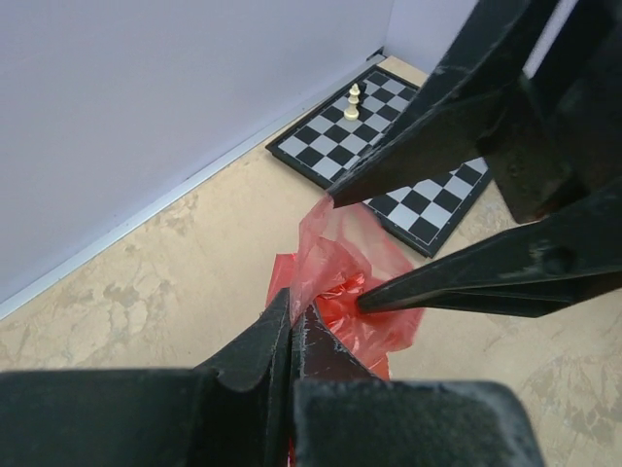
Prompt: Give me the range from the camera to point (461, 373). Report lengths in cm. Roughly is fine.
Response: It's 46 cm away.

Prompt: Guess how far point (371, 116) is from the lens. Report lengths in cm. Roughly is fine.
Response: Its depth is about 68 cm.

Prompt: Need depth of point (431, 103) from the camera. Report lengths in cm. Roughly is fine.
Response: Approximately 14 cm.

Prompt: Report the point-to-point distance between point (525, 48) and point (467, 369). Report lengths in cm. Roughly is fine.
Response: About 43 cm, straight-line.

Prompt: How far is point (525, 48) from me, looking through this camera? Report lengths in cm. Roughly is fine.
Response: 12 cm from the camera.

Prompt: Estimate how far point (602, 148) lies from point (431, 103) in the physical scene. Report lengths in cm. Roughly is fine.
Response: 6 cm or so.

Prompt: Point (467, 369) is how far from the camera? Report lengths in cm. Roughly is fine.
Response: Close to 46 cm.

Prompt: Give me the direct distance from point (371, 116) to point (461, 373). Report lengths in cm. Roughly is fine.
Response: They're about 45 cm apart.

